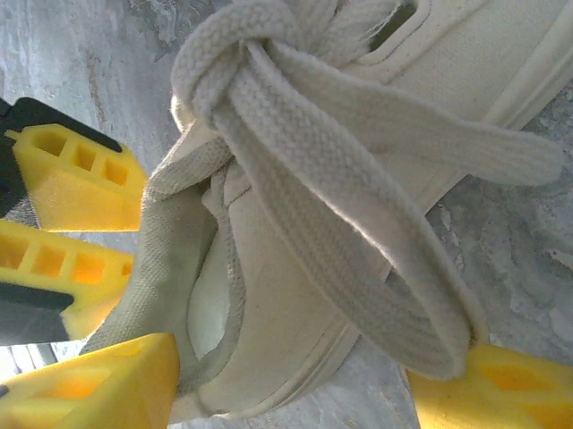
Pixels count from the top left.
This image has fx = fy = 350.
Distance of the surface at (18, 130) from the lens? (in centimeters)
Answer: 12.5
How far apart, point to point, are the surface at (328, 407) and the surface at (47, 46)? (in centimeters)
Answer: 38.3
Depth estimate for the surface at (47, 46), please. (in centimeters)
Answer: 32.3
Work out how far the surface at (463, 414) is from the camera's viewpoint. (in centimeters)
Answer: 6.5
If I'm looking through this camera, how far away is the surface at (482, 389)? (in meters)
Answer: 0.061
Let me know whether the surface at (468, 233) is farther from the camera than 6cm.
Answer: yes
